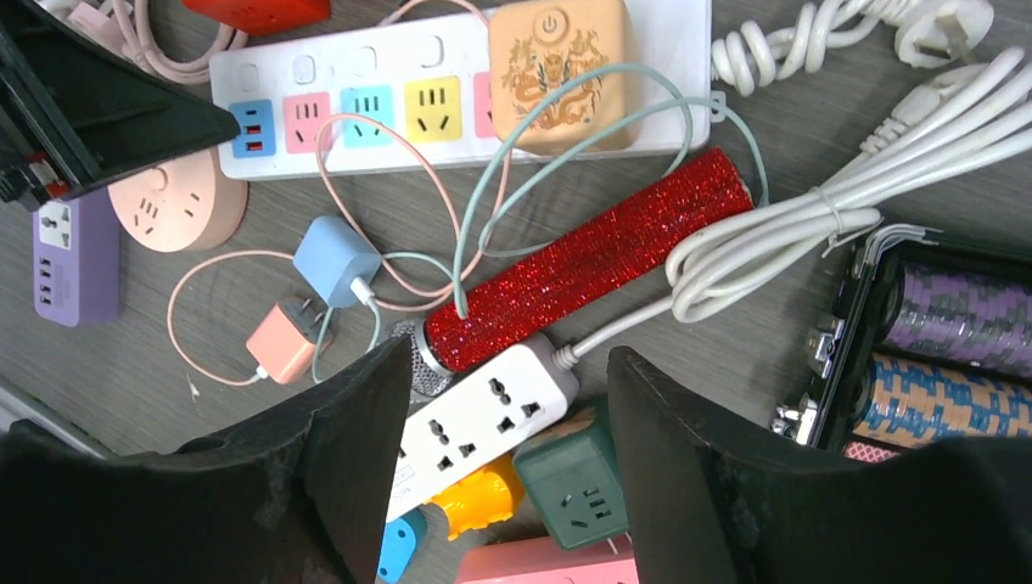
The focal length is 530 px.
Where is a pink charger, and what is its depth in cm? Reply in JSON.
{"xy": [521, 562], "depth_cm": 30.8}
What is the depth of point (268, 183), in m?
0.367
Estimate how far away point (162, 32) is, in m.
0.376
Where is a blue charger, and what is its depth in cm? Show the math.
Position in the image: (335, 258)
Endpoints: (312, 285), (359, 236)
Size in the image = √((359 − 312)² + (285 − 236)²) = 68 px
True size ≈ 4.3 cm
Distance from the camera = focal length × true size ÷ size in the image = 530 × 4.3 ÷ 68 = 33.5 cm
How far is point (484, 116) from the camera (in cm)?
28.2
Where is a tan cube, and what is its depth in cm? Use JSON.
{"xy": [556, 37], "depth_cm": 20.6}
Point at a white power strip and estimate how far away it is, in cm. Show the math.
Position in the image: (510, 400)
Endpoints: (446, 393), (488, 461)
Size in the image = √((488 − 446)² + (461 − 393)²) = 80 px
True size ≈ 4.7 cm
Distance from the camera = focal length × true size ÷ size in the image = 530 × 4.7 ÷ 80 = 31.1 cm
